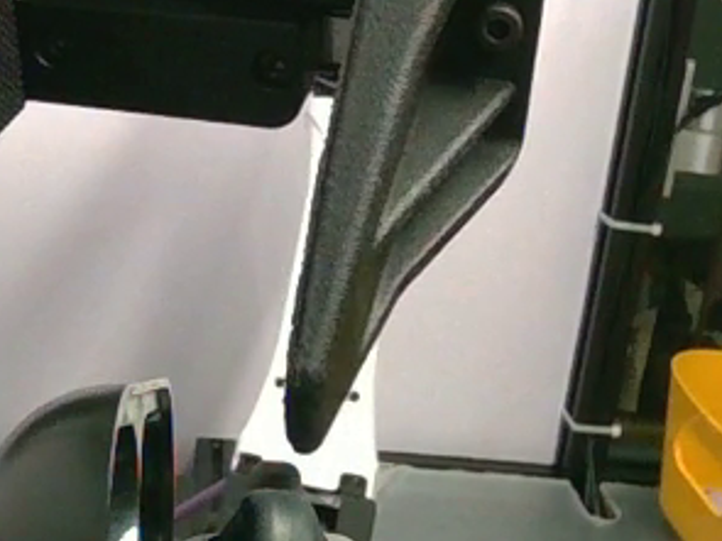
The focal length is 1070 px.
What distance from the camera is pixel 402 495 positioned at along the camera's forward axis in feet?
2.59

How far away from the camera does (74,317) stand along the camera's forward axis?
2.465 ft

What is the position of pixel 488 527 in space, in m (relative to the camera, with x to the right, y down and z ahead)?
(0.085, 0.174, 0.765)

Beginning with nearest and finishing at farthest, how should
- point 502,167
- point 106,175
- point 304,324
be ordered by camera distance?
point 304,324 → point 502,167 → point 106,175

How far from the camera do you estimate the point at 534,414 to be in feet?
2.79

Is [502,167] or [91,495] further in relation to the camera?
[502,167]

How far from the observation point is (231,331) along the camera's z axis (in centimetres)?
77.2

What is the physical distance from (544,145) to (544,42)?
7.5cm

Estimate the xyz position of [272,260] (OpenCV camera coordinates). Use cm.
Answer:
(-6.4, -0.8, 76.2)

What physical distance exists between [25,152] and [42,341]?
13.7 centimetres

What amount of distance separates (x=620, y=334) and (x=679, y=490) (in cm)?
11.9

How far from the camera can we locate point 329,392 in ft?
0.40

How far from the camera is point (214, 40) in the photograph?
0.569ft

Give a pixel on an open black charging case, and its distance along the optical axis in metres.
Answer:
(69,525), 0.088 metres

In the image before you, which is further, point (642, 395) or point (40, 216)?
point (642, 395)

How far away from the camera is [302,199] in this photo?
0.75 m

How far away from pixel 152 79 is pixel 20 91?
0.90 inches

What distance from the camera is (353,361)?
0.13m
